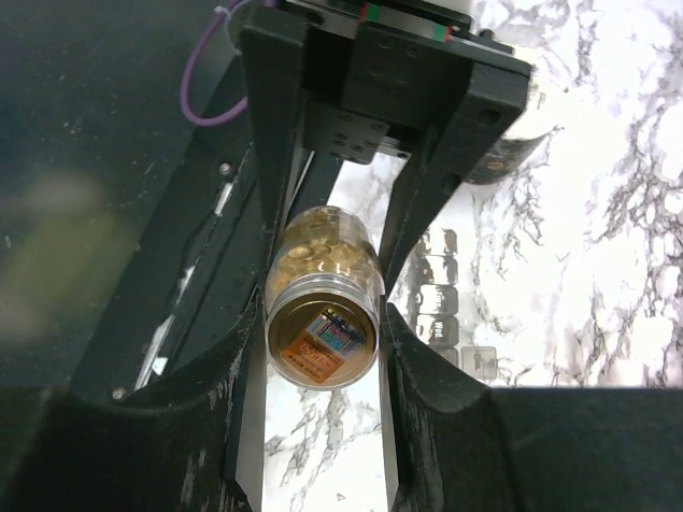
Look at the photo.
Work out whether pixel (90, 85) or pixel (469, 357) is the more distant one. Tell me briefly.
Comparing how far pixel (90, 85) and pixel (469, 357) are from the camera, the farther is pixel (90, 85).

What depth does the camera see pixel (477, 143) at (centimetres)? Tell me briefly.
Pixel (477, 143) lies at roughly 15.3 cm from the camera.

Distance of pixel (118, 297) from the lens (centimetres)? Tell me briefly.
Pixel (118, 297) lies at roughly 40.7 cm from the camera.

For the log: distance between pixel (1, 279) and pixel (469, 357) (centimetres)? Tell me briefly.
As the crow flies, pixel (1, 279) to pixel (469, 357) is 45.5 cm.

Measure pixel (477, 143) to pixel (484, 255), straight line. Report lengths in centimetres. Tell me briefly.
Taking depth into account, pixel (477, 143) and pixel (484, 255) are 30.3 cm apart.

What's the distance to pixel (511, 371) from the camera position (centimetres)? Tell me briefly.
Pixel (511, 371) is at a depth of 40.8 cm.

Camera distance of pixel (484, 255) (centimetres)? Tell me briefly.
The range from the camera to pixel (484, 255) is 43.7 cm.

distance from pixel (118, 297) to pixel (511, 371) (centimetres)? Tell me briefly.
From pixel (118, 297) to pixel (511, 371) it is 38.8 cm.

